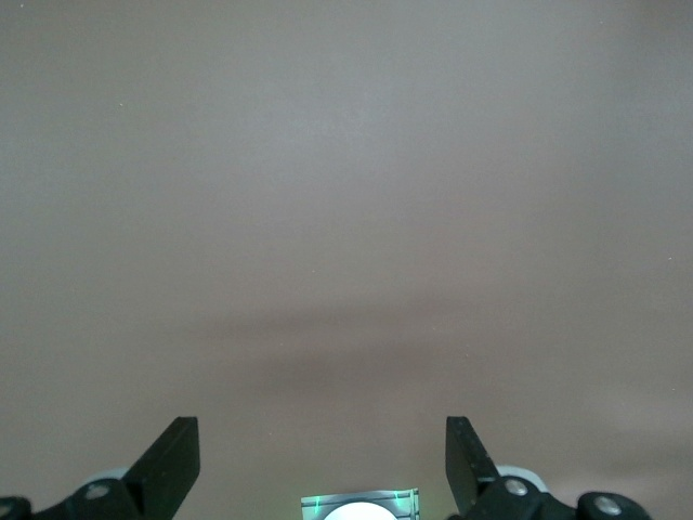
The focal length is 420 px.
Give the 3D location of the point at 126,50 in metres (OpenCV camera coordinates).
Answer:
(-0.307, -0.294, 0.570)

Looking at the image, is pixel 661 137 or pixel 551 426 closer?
pixel 661 137

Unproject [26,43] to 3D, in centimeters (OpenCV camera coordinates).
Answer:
(-43.6, -29.8, 56.4)

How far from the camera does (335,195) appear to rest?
61.2 cm

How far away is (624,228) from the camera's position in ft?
2.089

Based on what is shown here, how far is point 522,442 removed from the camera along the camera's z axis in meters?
0.688

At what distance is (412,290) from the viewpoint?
0.640 m

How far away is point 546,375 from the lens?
671 millimetres

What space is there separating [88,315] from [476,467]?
66.8 centimetres

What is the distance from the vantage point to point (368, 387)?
2.172ft

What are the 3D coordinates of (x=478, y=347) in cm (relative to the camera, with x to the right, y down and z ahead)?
(20.1, 13.0, 65.9)

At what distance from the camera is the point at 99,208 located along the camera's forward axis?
1.977ft

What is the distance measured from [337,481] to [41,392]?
48.4cm

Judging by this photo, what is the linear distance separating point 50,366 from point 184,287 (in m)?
0.244

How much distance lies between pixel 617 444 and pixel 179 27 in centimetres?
93.3

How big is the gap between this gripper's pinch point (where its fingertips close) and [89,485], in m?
0.082

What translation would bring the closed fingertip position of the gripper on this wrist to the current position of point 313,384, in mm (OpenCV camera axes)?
(-47, 125, 493)

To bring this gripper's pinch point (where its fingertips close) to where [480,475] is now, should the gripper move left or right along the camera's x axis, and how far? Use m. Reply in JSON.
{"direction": "right", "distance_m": 0.046}

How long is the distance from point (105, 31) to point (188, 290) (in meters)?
0.372

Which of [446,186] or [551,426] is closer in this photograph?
[446,186]

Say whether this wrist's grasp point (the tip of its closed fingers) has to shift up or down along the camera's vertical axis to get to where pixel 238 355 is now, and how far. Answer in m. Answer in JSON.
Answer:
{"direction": "down", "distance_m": 0.078}

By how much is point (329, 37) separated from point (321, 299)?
372 millimetres

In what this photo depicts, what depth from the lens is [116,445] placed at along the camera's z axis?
66.1cm

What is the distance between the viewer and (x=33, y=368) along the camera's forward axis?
2.086ft

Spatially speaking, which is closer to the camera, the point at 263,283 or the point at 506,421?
the point at 263,283

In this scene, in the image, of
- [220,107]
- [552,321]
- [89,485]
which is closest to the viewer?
[89,485]

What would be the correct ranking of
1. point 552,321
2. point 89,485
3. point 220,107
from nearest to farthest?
point 89,485 < point 220,107 < point 552,321
